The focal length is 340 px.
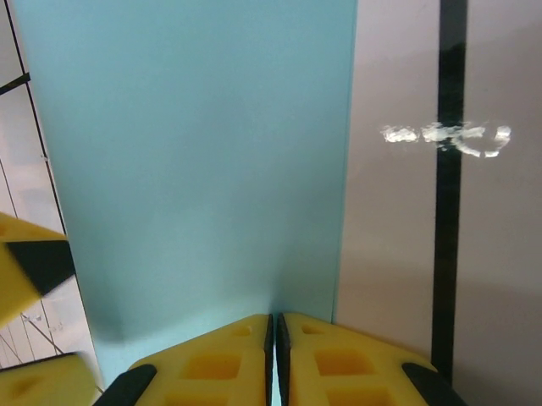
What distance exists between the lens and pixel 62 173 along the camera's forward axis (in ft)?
0.55

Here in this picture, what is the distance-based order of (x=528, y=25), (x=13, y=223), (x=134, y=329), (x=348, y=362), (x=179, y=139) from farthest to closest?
(x=134, y=329)
(x=13, y=223)
(x=179, y=139)
(x=348, y=362)
(x=528, y=25)

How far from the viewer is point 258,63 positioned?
0.249 ft

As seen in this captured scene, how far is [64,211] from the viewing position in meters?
0.18

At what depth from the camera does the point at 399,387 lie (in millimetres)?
55

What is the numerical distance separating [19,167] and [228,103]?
204 millimetres

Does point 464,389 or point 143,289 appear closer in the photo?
point 464,389

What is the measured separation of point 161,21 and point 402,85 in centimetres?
7.0

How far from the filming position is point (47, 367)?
0.08 metres

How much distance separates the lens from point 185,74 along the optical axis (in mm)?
92

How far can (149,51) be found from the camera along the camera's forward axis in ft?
0.33

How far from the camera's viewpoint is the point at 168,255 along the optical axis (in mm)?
121

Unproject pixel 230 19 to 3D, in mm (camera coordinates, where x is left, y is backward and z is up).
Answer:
(9, -78, 44)

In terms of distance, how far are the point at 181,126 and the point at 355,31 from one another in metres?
0.06

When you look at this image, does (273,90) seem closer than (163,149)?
Yes

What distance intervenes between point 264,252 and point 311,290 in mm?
16

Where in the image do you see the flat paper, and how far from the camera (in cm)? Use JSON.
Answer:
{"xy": [196, 161], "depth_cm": 9.9}

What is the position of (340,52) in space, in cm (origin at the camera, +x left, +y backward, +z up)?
(-1.3, -6.3, 2.9)
